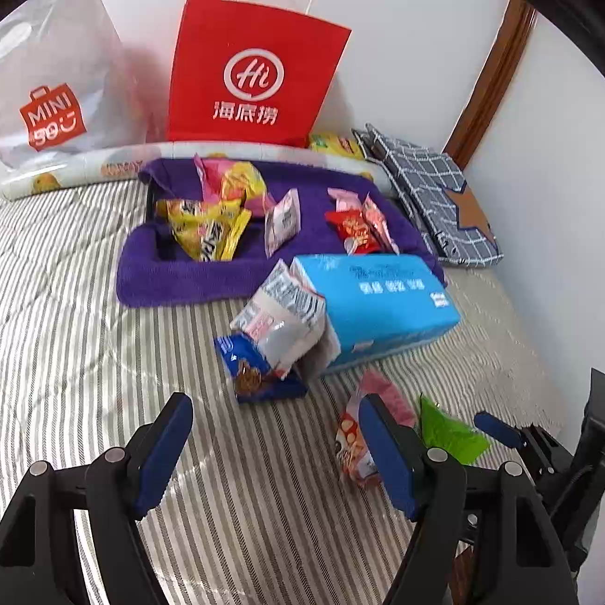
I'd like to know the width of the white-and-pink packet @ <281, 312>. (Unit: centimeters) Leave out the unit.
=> 6
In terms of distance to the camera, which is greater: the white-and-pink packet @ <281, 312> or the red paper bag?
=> red paper bag
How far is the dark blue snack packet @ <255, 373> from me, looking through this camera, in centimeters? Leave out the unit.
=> 21
